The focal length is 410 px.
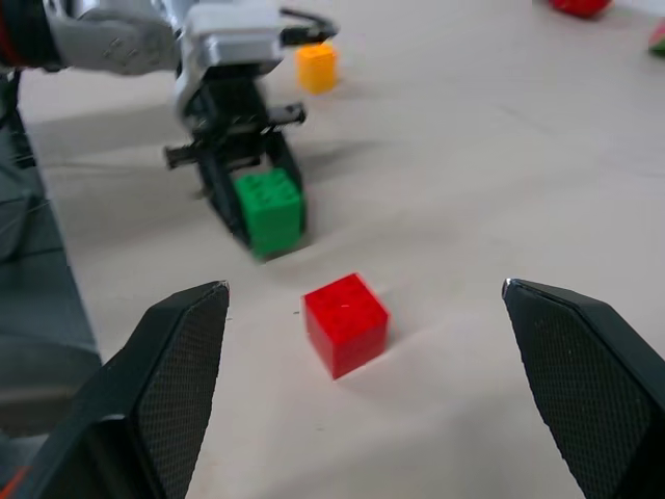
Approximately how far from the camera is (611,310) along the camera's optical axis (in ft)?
0.248

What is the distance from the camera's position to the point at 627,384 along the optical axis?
0.201ft

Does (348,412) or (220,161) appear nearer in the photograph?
(348,412)

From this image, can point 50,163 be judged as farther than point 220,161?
Yes

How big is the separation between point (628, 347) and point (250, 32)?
0.703 feet

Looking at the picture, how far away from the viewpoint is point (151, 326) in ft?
0.234

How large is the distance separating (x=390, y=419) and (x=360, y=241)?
0.118m

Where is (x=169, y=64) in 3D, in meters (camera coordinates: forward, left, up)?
(0.288, 0.111, 0.129)

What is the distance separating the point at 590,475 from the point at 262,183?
21.3cm

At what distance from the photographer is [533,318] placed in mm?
88

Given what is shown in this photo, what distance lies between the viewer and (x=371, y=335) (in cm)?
19.3

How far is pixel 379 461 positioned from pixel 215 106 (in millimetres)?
207

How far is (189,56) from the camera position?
0.721 ft

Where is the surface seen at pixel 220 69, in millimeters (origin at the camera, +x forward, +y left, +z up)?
(224, 59, 98)

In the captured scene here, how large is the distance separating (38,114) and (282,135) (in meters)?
0.273

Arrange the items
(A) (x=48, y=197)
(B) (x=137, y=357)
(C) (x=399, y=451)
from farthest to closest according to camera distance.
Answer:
(A) (x=48, y=197), (C) (x=399, y=451), (B) (x=137, y=357)

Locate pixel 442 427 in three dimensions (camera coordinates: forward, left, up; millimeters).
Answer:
(186, -51, -81)

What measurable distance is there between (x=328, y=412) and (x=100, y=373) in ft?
0.497

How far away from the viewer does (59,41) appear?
0.257m

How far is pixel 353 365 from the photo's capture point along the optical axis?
205mm

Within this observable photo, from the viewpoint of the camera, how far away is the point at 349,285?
0.204 m

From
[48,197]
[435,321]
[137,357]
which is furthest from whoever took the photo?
[48,197]

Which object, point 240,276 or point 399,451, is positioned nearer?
point 399,451
